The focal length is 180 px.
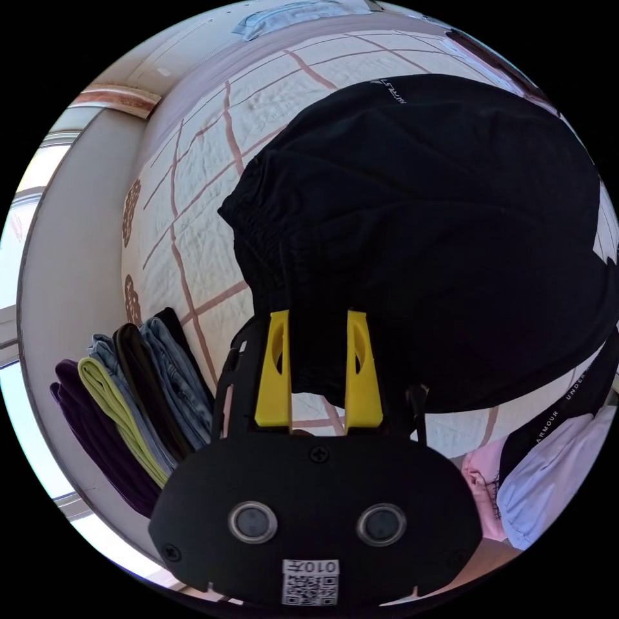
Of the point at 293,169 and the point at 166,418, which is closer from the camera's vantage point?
the point at 293,169

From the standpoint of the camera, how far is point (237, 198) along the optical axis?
0.18 metres

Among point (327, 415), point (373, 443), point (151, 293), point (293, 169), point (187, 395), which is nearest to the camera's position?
point (373, 443)

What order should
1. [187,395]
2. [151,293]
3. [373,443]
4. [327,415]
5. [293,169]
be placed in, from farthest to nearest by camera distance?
[151,293] > [187,395] > [327,415] > [293,169] > [373,443]

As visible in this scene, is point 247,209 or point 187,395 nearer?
point 247,209

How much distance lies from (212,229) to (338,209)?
7.41 inches

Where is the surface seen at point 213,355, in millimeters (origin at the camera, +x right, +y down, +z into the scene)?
(-152, 61, 249)

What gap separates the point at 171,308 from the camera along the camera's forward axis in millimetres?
281

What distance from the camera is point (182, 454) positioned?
7.07 inches

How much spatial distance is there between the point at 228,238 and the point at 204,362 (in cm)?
19.6

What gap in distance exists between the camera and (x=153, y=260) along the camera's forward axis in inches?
11.48

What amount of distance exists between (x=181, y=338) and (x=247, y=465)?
1.049 feet

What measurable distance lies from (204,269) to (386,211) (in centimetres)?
24.8

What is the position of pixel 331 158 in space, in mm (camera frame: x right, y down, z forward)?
(19, -155, 138)

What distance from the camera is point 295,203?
16.0 cm

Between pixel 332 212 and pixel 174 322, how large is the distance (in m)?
0.32

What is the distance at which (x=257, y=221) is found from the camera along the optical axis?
6.97 inches

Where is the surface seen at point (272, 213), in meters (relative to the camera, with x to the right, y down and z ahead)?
(-0.042, -0.107, 0.170)

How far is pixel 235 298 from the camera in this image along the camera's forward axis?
222mm

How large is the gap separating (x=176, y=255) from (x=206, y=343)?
0.555ft

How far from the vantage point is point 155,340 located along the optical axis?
0.23m

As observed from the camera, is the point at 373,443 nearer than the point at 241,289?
Yes

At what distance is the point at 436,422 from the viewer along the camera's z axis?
14.5 centimetres
